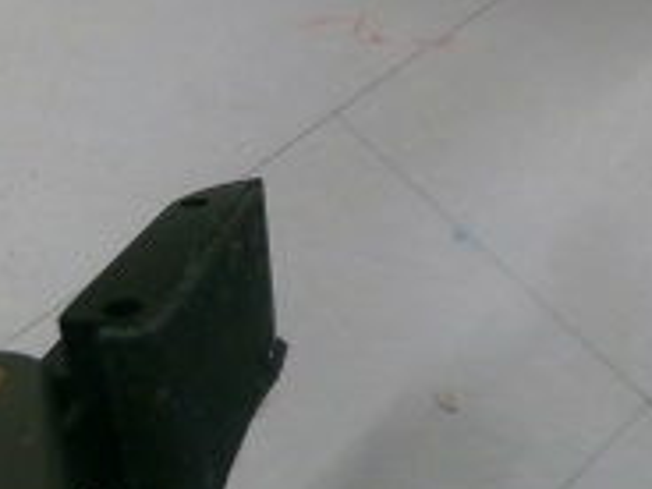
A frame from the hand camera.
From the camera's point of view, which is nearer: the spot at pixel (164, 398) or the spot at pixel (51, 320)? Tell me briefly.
The nearer one is the spot at pixel (164, 398).
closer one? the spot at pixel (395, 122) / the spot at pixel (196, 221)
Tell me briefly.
I'd say the spot at pixel (196, 221).
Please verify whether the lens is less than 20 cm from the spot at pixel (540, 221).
Yes
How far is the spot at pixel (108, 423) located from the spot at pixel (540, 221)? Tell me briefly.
It comes to 10.1 cm.
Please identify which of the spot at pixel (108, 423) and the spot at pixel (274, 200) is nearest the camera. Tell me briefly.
The nearer one is the spot at pixel (108, 423).
